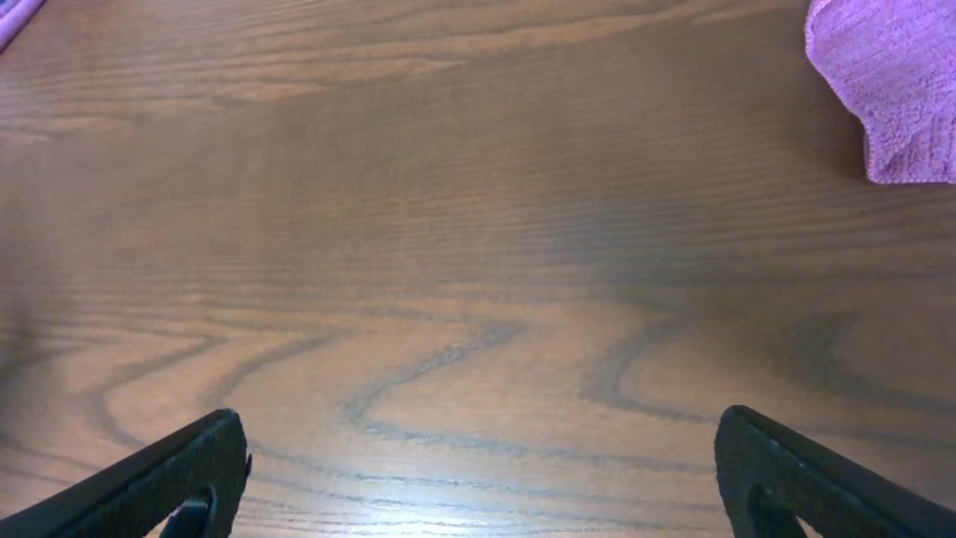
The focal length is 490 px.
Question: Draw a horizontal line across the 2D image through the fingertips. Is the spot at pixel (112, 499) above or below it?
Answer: Below.

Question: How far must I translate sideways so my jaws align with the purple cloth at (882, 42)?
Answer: 20.6 cm to the right.

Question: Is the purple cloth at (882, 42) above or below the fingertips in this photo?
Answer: Above.

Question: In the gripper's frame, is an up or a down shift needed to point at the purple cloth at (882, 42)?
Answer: Up.

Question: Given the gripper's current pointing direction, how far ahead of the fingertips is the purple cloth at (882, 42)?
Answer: 19.9 cm.

